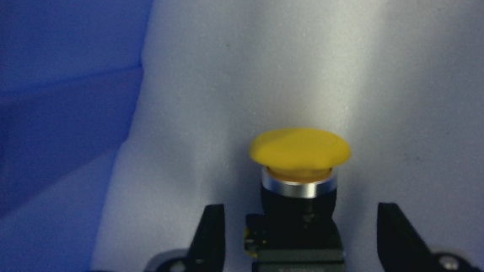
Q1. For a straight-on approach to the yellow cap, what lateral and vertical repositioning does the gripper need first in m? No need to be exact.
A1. Left: 0.00 m, then up: 0.03 m.

